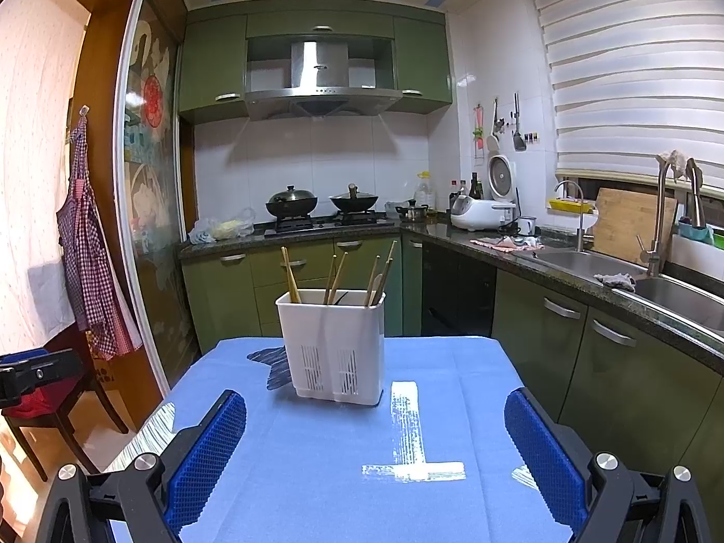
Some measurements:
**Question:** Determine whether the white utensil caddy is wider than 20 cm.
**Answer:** No.

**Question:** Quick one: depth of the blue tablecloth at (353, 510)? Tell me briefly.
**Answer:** Approximately 28.8 cm.

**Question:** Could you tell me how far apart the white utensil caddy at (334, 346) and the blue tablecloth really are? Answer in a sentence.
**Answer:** I get 21.6 cm.

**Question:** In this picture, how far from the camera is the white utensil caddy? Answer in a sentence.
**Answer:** It's roughly 42.9 cm from the lens.

